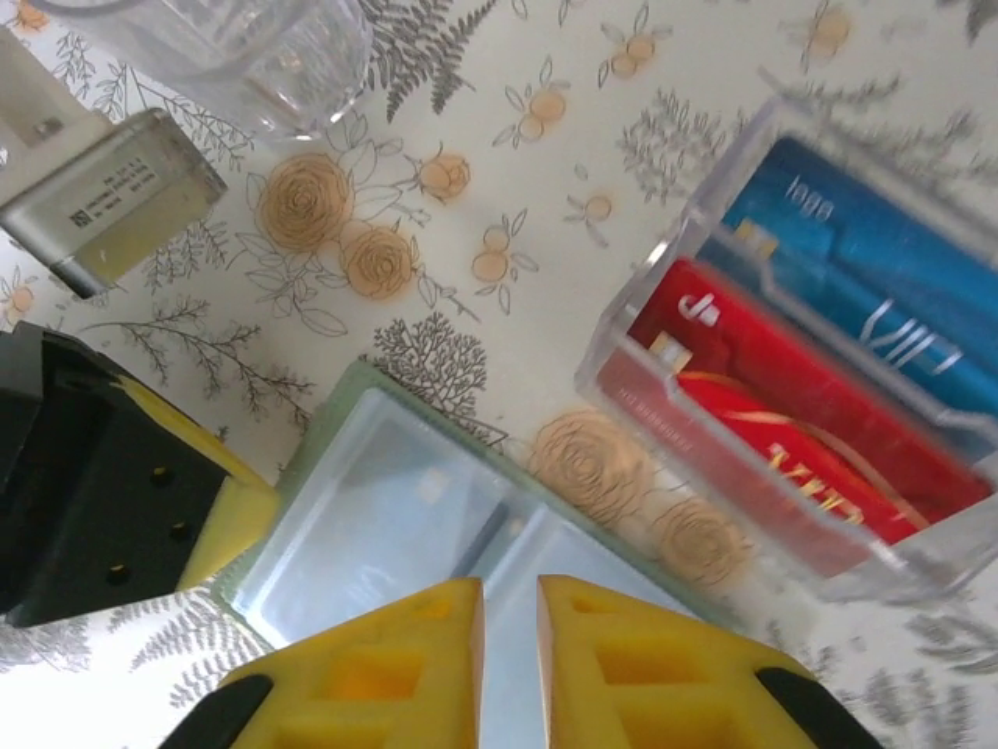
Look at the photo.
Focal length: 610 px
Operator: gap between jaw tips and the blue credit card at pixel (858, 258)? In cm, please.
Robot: About 11.4 centimetres.
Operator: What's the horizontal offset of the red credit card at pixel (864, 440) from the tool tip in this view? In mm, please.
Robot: 86 millimetres right.
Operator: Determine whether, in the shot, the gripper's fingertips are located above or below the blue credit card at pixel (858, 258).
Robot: Below.
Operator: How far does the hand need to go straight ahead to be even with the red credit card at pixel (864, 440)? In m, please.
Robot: About 0.055 metres.
